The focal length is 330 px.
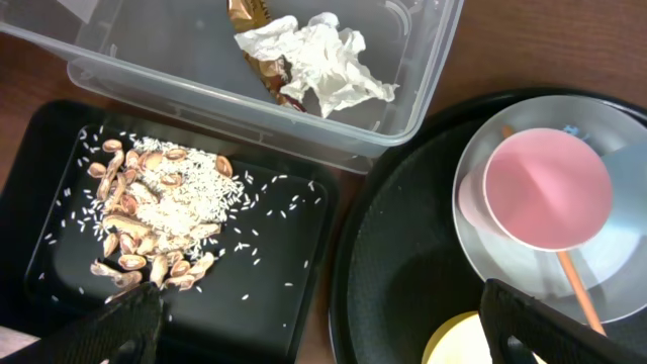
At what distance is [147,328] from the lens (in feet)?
0.28

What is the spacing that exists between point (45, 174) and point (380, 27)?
1.120ft

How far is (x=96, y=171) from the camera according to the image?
0.31 metres

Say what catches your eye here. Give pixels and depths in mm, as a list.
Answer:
- gold-brown wrapper (269, 72): 286 mm
- crumpled white napkin (324, 66): 270 mm

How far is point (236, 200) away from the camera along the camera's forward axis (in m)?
0.30

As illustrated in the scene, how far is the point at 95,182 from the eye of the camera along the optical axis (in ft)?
1.00

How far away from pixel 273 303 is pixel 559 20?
384mm

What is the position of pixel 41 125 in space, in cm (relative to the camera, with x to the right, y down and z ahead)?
(-24.7, -5.0, 28.4)

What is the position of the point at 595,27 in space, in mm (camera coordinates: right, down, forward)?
(265, -151, 317)

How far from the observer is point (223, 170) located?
304mm

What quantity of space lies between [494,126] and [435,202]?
0.08 m

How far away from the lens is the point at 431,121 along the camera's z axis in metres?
0.29

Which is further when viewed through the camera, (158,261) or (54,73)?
(54,73)

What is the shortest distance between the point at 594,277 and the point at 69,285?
461mm

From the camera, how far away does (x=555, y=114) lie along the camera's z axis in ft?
0.94

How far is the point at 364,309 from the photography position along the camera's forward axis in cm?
28.1

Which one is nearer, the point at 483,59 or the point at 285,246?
the point at 285,246
